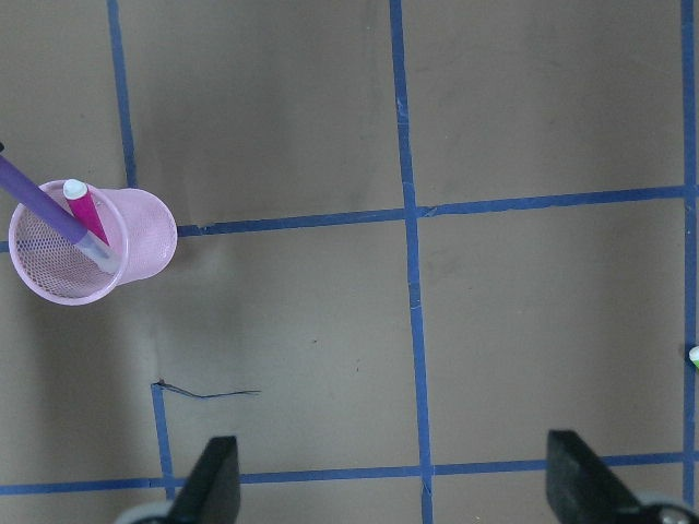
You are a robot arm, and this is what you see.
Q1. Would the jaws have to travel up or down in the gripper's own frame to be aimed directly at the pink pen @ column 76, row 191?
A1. Up.

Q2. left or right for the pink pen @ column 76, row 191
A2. left

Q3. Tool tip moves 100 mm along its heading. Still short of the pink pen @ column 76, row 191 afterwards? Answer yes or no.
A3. Yes.

